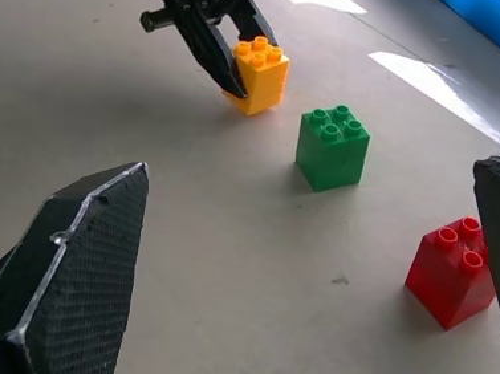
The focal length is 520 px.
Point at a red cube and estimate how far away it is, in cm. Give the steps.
Position in the image: (451, 271)
Edges: (431, 232), (472, 315)
Apparent size = sqrt((472 - 431)^2 + (315 - 232)^2) = 93 px
Real size ≈ 4.3 cm
Distance from the camera = focal length * real size / apparent size = 520 * 4.3 / 93 = 24.0 cm
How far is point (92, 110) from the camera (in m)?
0.36
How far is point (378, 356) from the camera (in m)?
0.23
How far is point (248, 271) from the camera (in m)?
0.26
